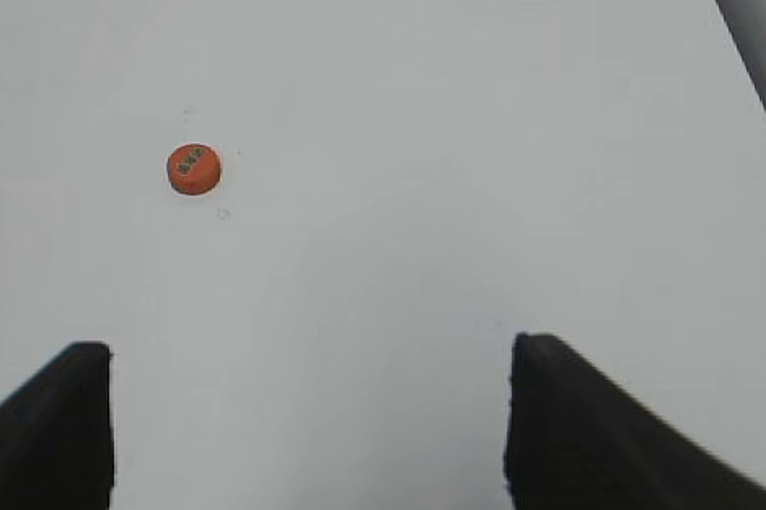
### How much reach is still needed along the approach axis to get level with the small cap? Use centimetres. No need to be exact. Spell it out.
Thirty-one centimetres

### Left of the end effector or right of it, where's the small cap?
Left

